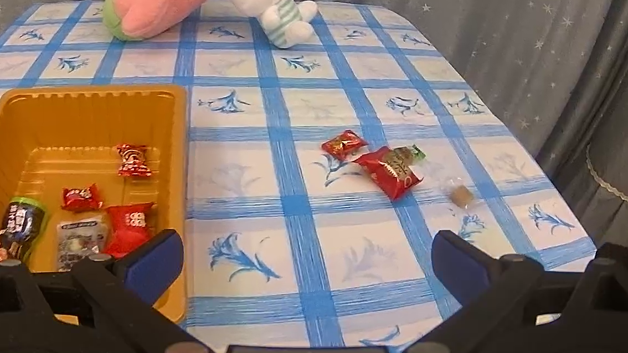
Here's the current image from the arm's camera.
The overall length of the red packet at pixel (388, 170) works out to 57 millimeters.
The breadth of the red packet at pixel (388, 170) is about 39 millimeters.
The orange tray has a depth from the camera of 399 millimeters.
